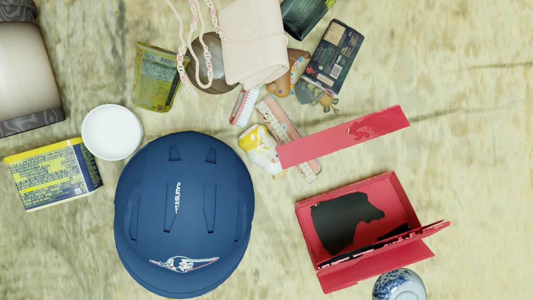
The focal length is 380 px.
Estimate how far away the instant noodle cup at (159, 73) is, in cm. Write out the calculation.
Edges: (155, 46), (155, 111)
Real size ≈ 12.0 cm
Size in the image = 111 − 46 = 65 px
Depth = focal length × real size ÷ size in the image = 380 × 12.0 ÷ 65 = 70.2 cm
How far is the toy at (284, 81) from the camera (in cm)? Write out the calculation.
Edges: (301, 49), (275, 95)
Real size ≈ 10.1 cm
Size in the image = √((301 − 275)² + (95 − 49)²) = 53 px
Depth = focal length × real size ÷ size in the image = 380 × 10.1 ÷ 53 = 72.4 cm
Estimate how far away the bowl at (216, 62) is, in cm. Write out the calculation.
Edges: (196, 37), (220, 94)
Real size ≈ 11.6 cm
Size in the image = √((220 − 196)² + (94 − 37)²) = 62 px
Depth = focal length × real size ÷ size in the image = 380 × 11.6 ÷ 62 = 71.1 cm
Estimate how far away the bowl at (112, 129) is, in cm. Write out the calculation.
Edges: (81, 132), (143, 132)
Real size ≈ 11.6 cm
Size in the image = 143 − 81 = 62 px
Depth = focal length × real size ÷ size in the image = 380 × 11.6 ÷ 62 = 71.1 cm
